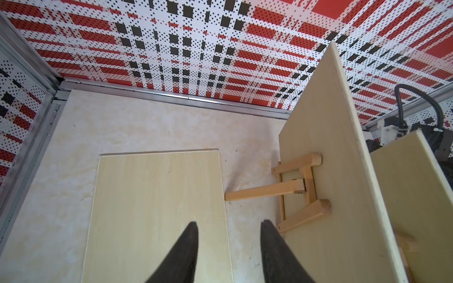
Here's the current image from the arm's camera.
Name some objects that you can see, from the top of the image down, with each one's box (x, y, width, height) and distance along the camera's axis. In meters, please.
light wooden board: [279, 43, 128, 240]; 0.172 m
light wooden board: [83, 150, 150, 133]; 0.377 m

